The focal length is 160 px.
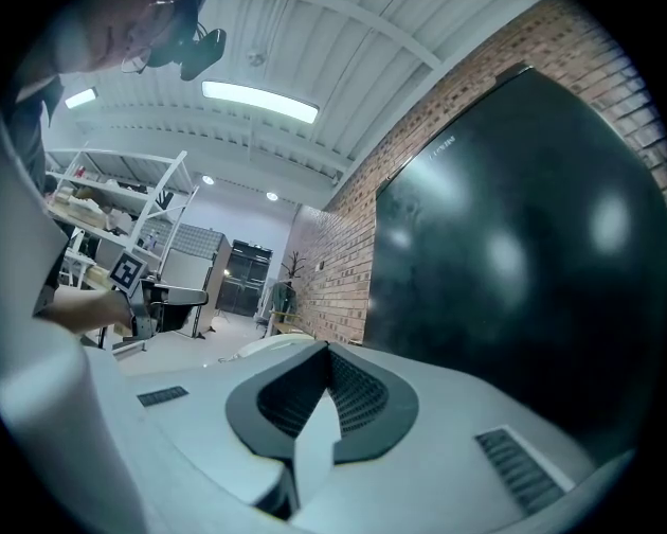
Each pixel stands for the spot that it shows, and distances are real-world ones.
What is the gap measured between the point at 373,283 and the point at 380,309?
0.061 meters

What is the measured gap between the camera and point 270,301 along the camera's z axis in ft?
6.888

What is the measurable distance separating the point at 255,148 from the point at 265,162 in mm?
297

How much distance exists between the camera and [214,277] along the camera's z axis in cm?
244.6

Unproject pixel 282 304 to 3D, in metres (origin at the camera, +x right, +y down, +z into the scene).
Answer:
(-0.736, 0.541, 2.209)

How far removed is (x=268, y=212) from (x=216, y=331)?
155.85 inches

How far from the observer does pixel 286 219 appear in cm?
532.2

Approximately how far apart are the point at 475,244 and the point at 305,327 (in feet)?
6.114

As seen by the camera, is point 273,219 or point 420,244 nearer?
point 420,244

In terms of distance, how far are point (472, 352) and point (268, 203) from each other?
595.3 cm

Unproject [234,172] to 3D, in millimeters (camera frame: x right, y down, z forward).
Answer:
(-1462, -1396, 1932)

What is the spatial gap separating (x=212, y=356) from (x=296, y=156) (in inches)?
117.79

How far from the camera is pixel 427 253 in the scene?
0.640ft

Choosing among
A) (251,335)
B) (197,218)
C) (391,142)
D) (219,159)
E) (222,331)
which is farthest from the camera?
(197,218)

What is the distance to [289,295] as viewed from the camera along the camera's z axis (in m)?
2.298

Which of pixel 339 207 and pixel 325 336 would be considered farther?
pixel 339 207

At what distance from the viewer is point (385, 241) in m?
0.297

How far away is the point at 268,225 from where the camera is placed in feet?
16.668

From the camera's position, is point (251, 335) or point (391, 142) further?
point (251, 335)

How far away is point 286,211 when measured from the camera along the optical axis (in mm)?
5322

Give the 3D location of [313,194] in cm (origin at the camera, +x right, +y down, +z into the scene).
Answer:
(-29.2, -108.0, 224.6)

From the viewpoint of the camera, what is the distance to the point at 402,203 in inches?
10.39

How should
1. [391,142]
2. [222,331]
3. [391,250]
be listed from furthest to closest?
[222,331] → [391,142] → [391,250]
